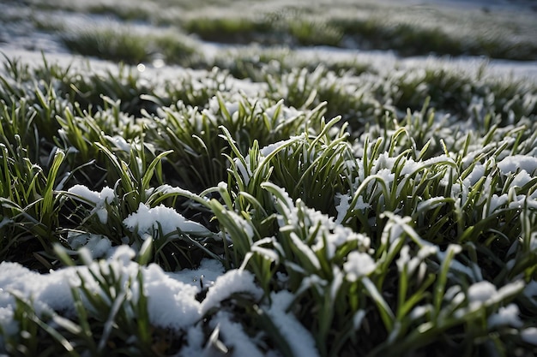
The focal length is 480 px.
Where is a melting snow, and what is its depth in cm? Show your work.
Location: (95, 199)
Opposite edges: (75, 185), (107, 211)
Apparent span = √((107 − 75)² + (211 − 185)²) = 41 px
Physical span ≈ 3.7 cm
Distance = focal length × physical span / apparent span = 480 × 3.7 / 41 = 43.3 cm
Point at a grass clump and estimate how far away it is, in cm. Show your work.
Location: (130, 45)
Opposite edges: (62, 38), (196, 52)
Apparent span = √((196 − 62)² + (52 − 38)²) = 135 px
Physical span ≈ 35.5 cm
Distance = focal length × physical span / apparent span = 480 × 35.5 / 135 = 126.2 cm
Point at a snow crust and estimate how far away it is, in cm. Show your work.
Location: (161, 222)
Opposite edges: (125, 218), (210, 232)
Apparent span = √((210 − 125)² + (232 − 218)²) = 86 px
Physical span ≈ 7.5 cm
Distance = focal length × physical span / apparent span = 480 × 7.5 / 86 = 41.9 cm
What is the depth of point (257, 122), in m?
0.555
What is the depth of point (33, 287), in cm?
34.6
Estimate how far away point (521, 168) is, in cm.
47.3
